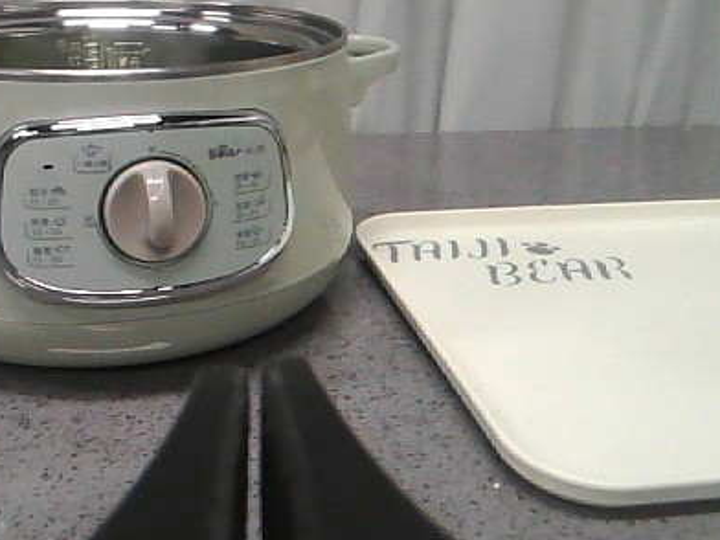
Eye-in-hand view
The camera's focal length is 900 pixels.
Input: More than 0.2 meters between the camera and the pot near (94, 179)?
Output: yes
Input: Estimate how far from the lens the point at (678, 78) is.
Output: around 85.5 centimeters
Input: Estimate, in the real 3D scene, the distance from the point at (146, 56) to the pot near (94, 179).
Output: around 22.6 centimeters
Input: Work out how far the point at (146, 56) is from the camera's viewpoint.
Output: around 52.7 centimeters
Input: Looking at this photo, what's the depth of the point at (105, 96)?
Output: around 32.1 centimeters
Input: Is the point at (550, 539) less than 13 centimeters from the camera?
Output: no
